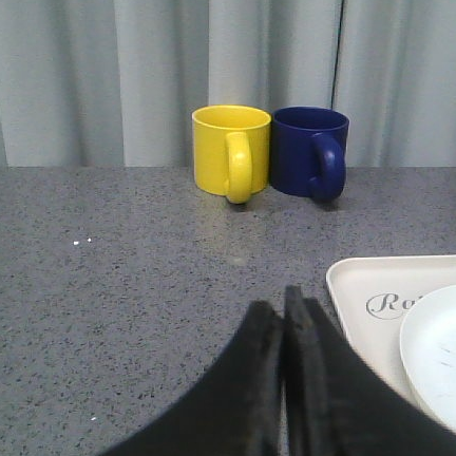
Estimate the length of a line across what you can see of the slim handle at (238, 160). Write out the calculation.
Real size ≈ 7.4 cm
Edges: (238, 132), (238, 203)
Size in the image = 203 - 132 = 71 px
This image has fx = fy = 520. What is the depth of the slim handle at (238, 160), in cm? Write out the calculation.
Distance = focal length * real size / size in the image = 520 * 7.4 / 71 = 54.2 cm
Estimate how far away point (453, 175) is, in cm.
66.6
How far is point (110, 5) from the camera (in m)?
0.579
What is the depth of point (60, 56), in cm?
59.3
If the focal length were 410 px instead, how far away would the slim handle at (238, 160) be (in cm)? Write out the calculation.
Distance = focal length * real size / size in the image = 410 * 7.4 / 71 = 42.7 cm
